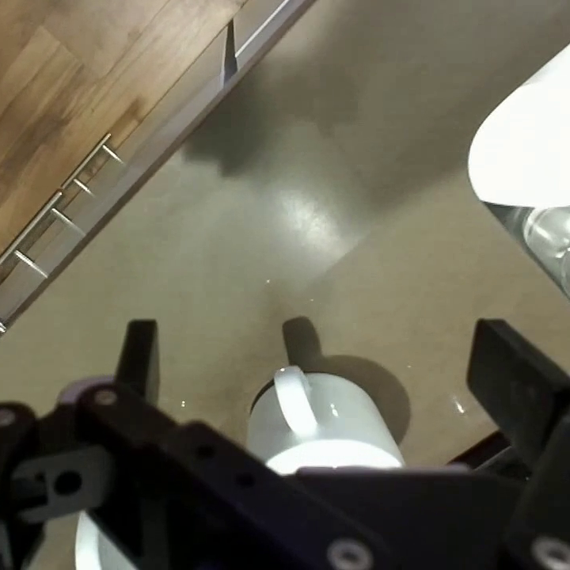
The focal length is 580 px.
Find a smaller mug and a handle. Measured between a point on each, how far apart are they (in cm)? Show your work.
Smaller mug: pixel (317, 424), depth ≈ 27.9 cm
Handle: pixel (291, 386), depth ≈ 27.2 cm
Gap across the image ≈ 2.4 cm
Depth gap = 27.9 - 27.2 = 0.7 cm
Straight-line distance = √(gap across the image² + depth gap²) = √(2.4² + 0.7²) = 2.5 cm
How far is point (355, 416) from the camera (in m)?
0.30
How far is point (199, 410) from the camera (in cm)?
35.7
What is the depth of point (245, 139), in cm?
28.0
